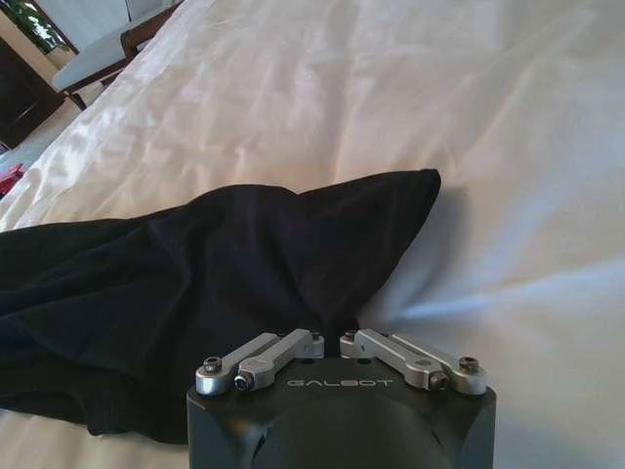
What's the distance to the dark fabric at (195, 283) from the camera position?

10.9 inches.

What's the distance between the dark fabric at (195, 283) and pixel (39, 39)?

Looks like 224.8 inches.

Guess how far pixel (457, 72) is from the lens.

Estimated at 12.5 inches.

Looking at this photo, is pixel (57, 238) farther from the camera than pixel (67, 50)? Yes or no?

No

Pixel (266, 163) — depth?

Depth: 14.5 inches.

